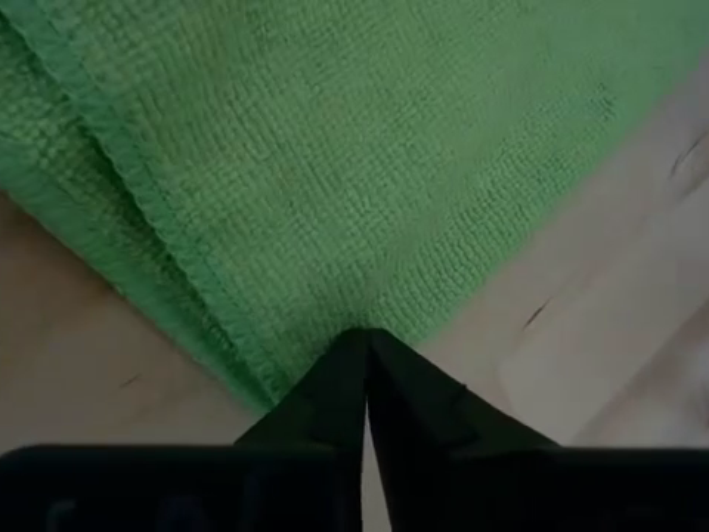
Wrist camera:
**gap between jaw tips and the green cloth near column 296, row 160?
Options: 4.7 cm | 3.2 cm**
4.7 cm

